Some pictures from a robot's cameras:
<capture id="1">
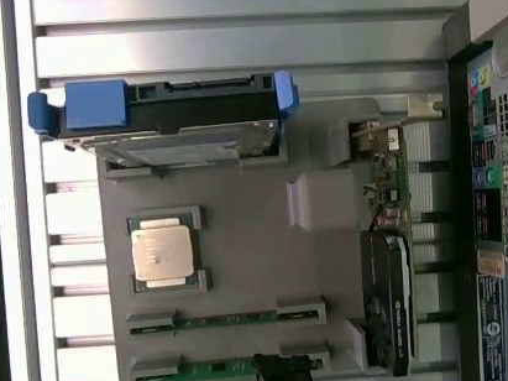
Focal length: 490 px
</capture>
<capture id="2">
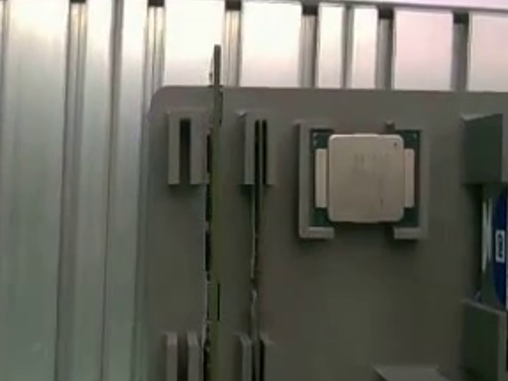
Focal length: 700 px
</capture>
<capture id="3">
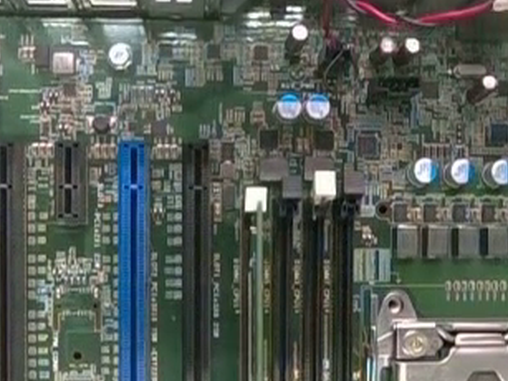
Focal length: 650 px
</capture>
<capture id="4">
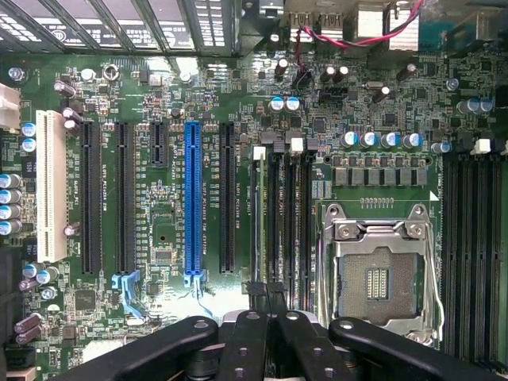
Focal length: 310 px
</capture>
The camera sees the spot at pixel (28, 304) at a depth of 18.7 cm.
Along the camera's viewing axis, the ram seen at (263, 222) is 19.4 cm out.
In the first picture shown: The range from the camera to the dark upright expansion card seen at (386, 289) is 30.2 cm.
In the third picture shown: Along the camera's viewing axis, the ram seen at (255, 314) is 21.5 cm out.
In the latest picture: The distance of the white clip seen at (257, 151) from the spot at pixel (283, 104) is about 3.8 cm.
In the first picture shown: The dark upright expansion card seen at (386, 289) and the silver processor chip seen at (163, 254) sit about 15.8 cm from each other.
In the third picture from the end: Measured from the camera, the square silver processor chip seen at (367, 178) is 34.8 cm away.
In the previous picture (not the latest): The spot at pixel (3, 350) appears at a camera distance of 20.8 cm.
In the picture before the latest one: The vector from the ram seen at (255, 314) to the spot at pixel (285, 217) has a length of 3.3 cm.
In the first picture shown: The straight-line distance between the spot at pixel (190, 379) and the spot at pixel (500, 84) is 29.3 cm.
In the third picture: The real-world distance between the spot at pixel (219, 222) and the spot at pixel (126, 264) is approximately 3.3 cm.
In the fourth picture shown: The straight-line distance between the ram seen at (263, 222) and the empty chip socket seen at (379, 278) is 8.3 cm.
